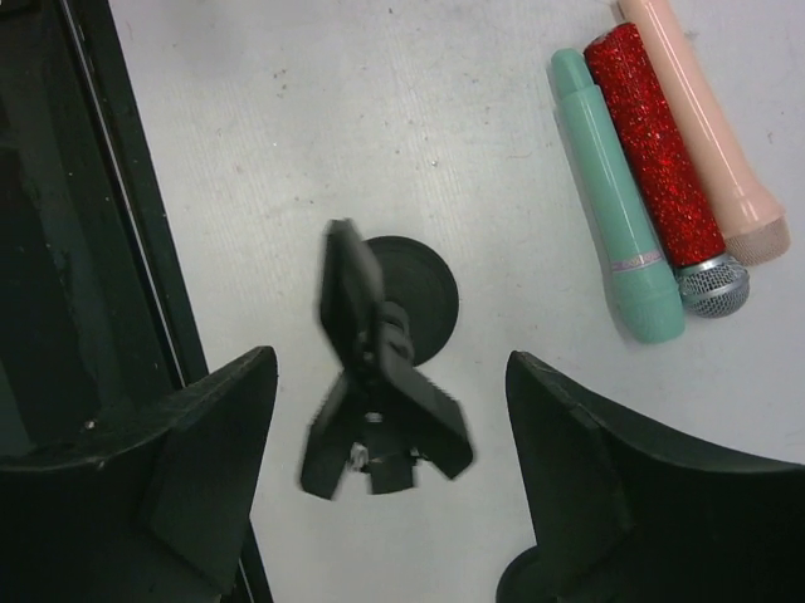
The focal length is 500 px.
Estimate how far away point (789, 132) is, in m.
0.397
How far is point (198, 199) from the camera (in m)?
0.401
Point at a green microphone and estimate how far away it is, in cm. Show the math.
Pixel: (644, 285)
Edge pixels: (565, 49), (662, 340)
Span in pixels = √((662 − 565)² + (340 − 49)²) = 307 px
Actual span ≈ 23.2 cm
Distance from the camera = focal length × actual span / span in pixels = 500 × 23.2 / 307 = 37.8 cm
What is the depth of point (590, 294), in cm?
41.0
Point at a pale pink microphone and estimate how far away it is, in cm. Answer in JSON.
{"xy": [750, 216], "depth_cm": 36.0}
